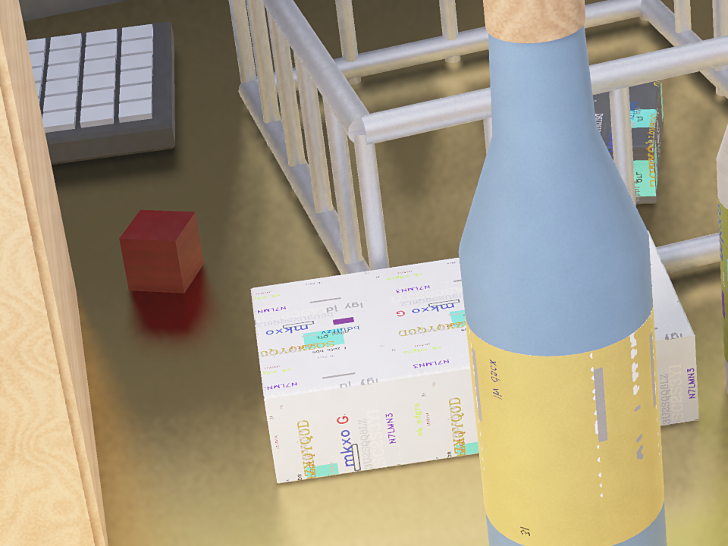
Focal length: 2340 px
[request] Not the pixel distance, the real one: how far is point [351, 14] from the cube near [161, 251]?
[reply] 21.5 cm
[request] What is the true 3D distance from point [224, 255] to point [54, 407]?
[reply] 25.6 cm
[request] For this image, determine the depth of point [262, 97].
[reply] 112.1 cm
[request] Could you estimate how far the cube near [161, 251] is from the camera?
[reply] 100.9 cm
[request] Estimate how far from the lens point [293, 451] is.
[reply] 87.5 cm
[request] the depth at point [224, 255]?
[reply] 104.3 cm
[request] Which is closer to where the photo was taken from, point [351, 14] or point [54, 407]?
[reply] Point [54, 407]
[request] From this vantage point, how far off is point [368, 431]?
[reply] 87.4 cm
